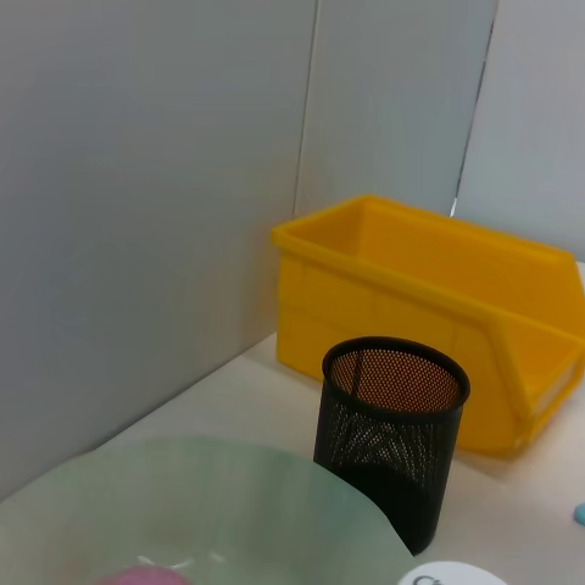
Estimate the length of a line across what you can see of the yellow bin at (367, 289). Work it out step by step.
Physical size ≈ 23.9 cm
Edge pixels: (280, 281), (584, 370)
Size in pixels = √((584 − 280)² + (370 − 281)²) = 317 px
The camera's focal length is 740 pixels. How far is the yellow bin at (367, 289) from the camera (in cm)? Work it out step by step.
Distance = focal length × physical size ÷ size in pixels = 740 × 23.9 ÷ 317 = 55.8 cm
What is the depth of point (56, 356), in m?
0.447
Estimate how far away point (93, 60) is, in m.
0.398
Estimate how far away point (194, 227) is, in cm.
51.8
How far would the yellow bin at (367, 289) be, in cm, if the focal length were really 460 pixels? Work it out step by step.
Distance = focal length × physical size ÷ size in pixels = 460 × 23.9 ÷ 317 = 34.7 cm
